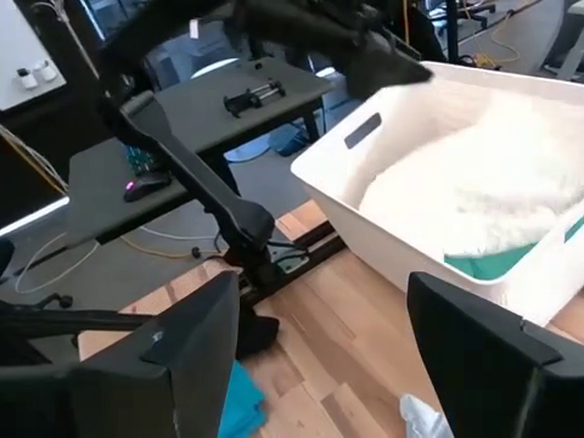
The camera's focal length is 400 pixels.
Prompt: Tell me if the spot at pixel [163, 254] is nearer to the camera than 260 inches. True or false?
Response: True

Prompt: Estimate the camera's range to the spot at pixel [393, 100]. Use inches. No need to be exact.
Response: 27 inches

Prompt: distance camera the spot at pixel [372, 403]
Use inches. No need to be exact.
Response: 21 inches

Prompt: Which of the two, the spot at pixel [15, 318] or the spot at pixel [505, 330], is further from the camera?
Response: The spot at pixel [15, 318]

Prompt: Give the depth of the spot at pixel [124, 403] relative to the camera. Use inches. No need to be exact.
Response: 2 inches

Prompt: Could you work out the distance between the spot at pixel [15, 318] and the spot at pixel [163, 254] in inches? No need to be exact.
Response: 86 inches

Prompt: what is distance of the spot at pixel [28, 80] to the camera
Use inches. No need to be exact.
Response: 122 inches

